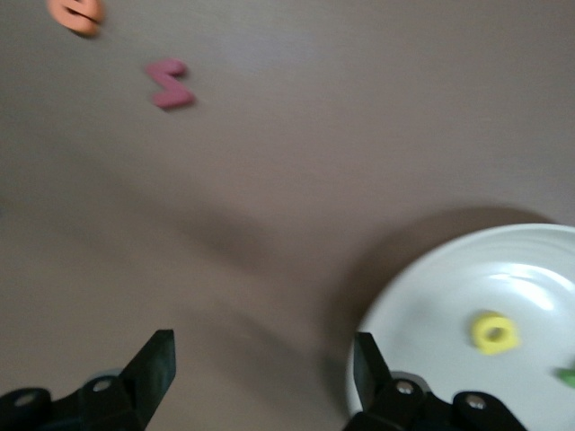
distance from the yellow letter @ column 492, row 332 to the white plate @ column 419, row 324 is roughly 4.8 centimeters
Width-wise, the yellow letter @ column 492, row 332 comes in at 2.7 centimeters.
